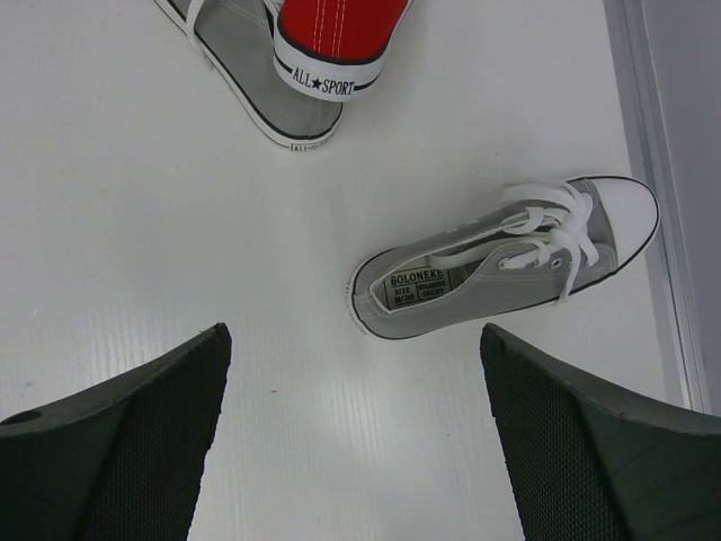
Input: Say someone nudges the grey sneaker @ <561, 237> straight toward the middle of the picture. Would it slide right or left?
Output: left
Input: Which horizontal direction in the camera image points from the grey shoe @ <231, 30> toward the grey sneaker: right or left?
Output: right
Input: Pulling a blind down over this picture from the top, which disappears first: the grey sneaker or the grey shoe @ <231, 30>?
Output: the grey shoe
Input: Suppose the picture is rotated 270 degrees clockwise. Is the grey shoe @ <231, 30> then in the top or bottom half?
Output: bottom
